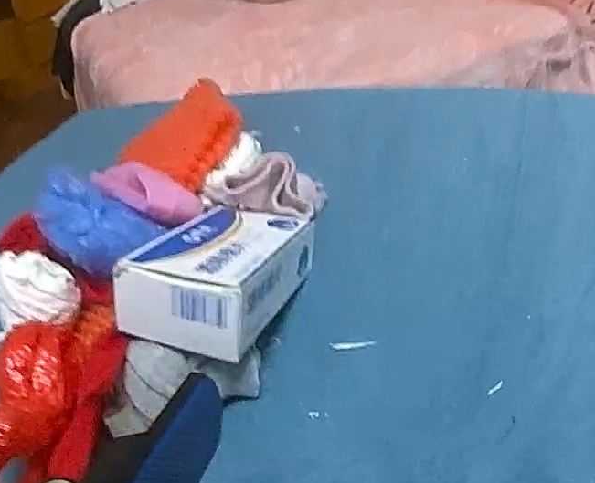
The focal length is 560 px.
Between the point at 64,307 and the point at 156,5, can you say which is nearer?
the point at 64,307

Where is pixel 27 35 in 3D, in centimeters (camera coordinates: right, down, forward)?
(-153.1, -107.2, 267.8)

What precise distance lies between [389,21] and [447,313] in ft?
2.111

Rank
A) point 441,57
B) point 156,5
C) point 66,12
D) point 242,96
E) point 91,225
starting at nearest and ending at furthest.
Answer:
1. point 91,225
2. point 242,96
3. point 441,57
4. point 156,5
5. point 66,12

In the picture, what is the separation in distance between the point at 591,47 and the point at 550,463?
78.5 centimetres

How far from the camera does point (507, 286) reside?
25.5cm

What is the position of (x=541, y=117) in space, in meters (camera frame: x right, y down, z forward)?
(0.174, -0.090, 0.371)

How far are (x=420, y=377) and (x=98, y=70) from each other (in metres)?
1.019

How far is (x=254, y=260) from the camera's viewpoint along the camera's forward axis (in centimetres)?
22.9

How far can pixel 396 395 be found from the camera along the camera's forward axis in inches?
8.85

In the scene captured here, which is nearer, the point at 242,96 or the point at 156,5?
the point at 242,96

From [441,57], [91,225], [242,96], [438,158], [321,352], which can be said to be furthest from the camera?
[441,57]

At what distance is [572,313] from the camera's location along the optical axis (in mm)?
232

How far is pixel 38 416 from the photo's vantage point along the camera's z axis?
8.19 inches

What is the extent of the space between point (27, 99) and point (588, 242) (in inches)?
125.14

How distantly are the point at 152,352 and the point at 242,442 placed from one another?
53mm

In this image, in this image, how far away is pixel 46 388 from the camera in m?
0.218

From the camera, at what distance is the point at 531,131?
1.180 ft

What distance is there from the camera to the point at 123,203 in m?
0.304

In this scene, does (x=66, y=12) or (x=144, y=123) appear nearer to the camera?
(x=144, y=123)

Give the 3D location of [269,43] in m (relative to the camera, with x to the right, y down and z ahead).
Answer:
(-0.051, -0.291, 0.802)

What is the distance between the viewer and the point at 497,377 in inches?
8.53

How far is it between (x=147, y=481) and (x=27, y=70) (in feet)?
10.744
